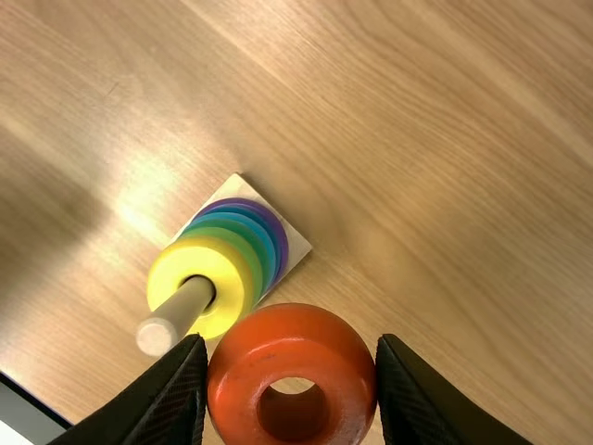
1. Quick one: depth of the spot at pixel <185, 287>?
15.1 centimetres.
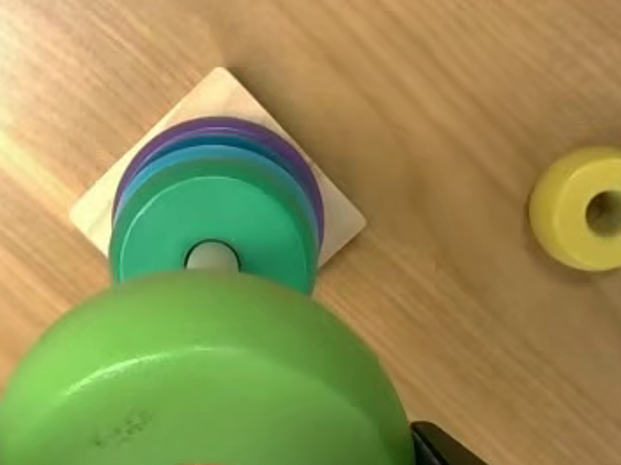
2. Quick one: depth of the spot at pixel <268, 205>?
18.4 centimetres.
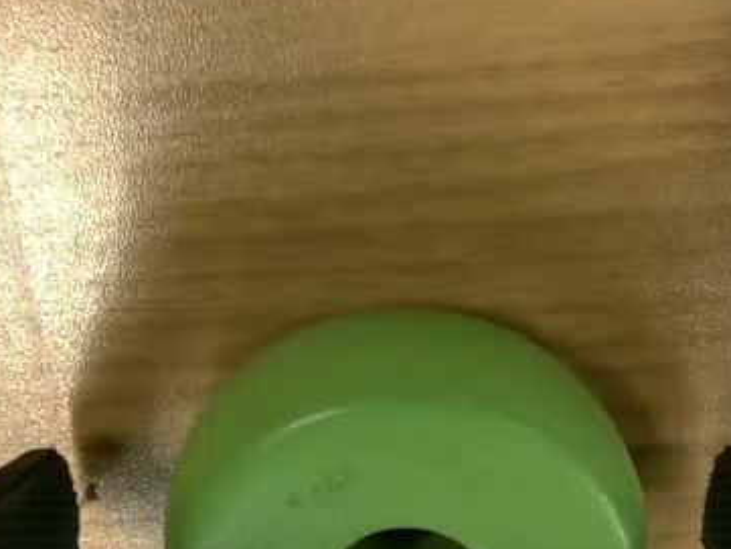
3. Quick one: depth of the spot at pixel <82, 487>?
10.6 centimetres.
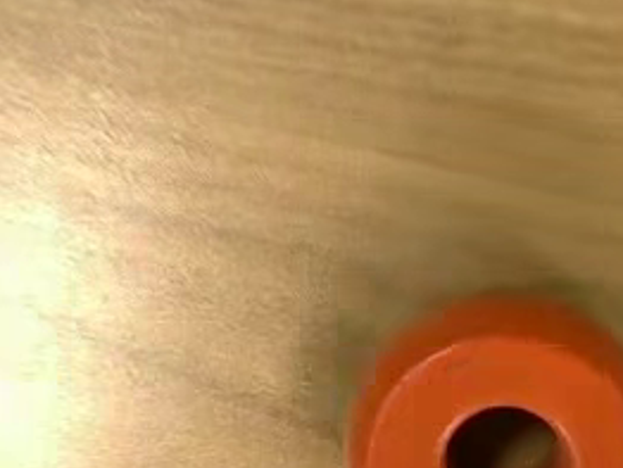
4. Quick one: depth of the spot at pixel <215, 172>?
14.3 centimetres.
